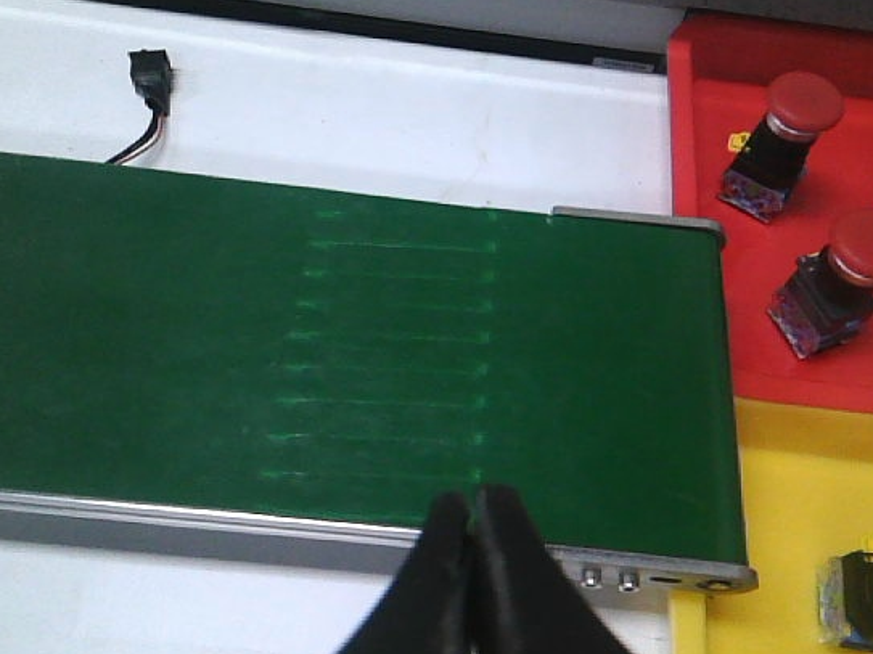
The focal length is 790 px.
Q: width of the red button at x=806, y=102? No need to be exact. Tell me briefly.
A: roughly 0.04 meters
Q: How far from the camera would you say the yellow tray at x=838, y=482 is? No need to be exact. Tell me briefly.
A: About 0.37 meters from the camera.
